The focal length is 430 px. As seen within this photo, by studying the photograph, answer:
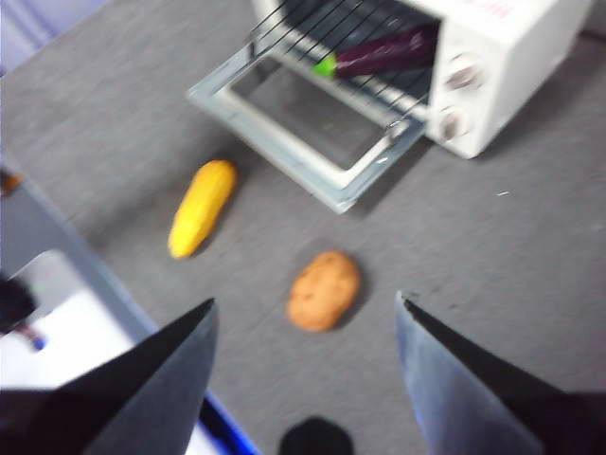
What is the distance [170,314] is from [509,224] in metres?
0.412

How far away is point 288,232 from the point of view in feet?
1.749

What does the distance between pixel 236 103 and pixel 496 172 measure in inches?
13.70

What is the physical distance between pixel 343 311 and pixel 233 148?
0.284 metres

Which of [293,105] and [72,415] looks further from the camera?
[293,105]

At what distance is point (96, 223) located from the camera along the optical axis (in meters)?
0.573

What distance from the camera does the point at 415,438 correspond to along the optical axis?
1.380 ft

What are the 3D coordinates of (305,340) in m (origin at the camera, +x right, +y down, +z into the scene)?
(-0.006, 0.128, 0.475)

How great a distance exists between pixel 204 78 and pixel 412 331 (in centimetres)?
63.0

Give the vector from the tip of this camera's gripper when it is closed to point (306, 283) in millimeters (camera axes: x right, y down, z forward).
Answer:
(-4, 34, 311)

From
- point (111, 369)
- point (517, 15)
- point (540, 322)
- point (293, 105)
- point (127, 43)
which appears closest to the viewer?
point (111, 369)

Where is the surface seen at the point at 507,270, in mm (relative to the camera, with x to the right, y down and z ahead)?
(218, 49, 477)

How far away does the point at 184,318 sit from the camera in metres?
0.111

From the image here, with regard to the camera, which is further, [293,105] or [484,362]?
[293,105]

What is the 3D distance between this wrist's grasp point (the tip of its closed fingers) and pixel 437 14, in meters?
0.352

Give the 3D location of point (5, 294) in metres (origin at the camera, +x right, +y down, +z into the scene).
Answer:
(-0.351, 0.078, 0.492)

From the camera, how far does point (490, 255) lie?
0.486 meters

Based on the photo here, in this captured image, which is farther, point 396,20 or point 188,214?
point 396,20

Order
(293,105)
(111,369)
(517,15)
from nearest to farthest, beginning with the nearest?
(111,369), (517,15), (293,105)

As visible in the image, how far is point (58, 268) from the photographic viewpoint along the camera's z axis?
55.3 centimetres

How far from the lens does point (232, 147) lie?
59.9 cm

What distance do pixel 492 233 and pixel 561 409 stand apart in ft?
1.537

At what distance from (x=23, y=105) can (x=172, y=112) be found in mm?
254

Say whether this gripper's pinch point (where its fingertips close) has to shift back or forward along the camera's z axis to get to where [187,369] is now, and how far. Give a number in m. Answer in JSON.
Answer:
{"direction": "back", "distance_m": 0.032}

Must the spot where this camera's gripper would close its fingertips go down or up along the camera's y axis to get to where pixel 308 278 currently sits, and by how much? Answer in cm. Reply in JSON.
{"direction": "down", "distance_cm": 2.9}

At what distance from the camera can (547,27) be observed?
1.318 ft

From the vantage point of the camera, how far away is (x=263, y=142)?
540 millimetres
